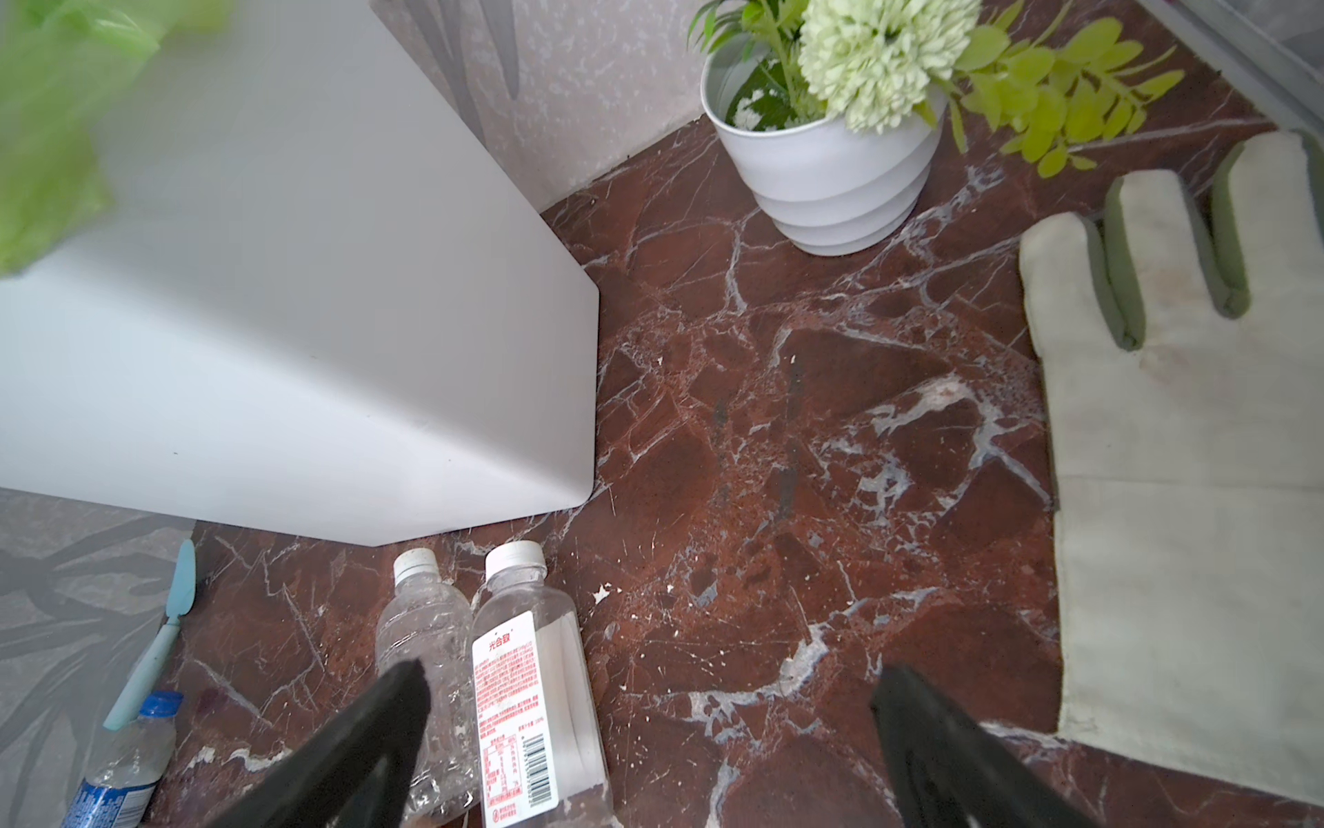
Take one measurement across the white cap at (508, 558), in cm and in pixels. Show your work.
Physical span ≈ 3.8 cm
Edges: (486, 563), (542, 551)
Span in the image = sqrt((542 - 486)^2 + (563 - 551)^2) = 57 px
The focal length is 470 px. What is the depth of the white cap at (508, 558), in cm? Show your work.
Depth = focal length * physical span / span in the image = 470 * 3.8 / 57 = 31.3 cm
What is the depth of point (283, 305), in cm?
17.3
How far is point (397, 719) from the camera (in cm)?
8.3
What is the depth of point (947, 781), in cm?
7.2
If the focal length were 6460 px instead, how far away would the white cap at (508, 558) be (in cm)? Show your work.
Depth = focal length * physical span / span in the image = 6460 * 3.8 / 57 = 430.7 cm
